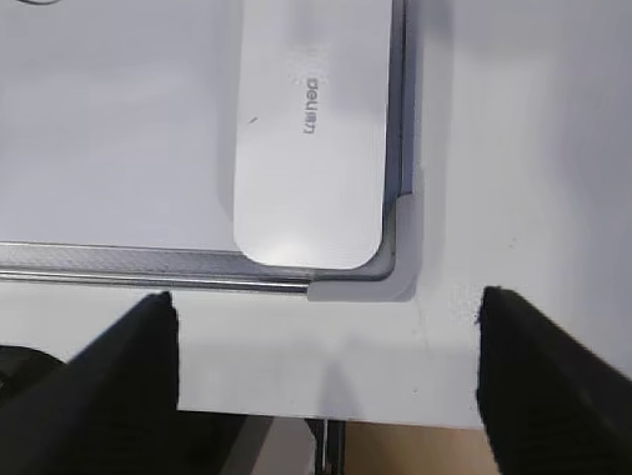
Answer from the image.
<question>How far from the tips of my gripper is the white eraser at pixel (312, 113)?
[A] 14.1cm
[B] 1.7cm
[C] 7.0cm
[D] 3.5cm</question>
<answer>A</answer>
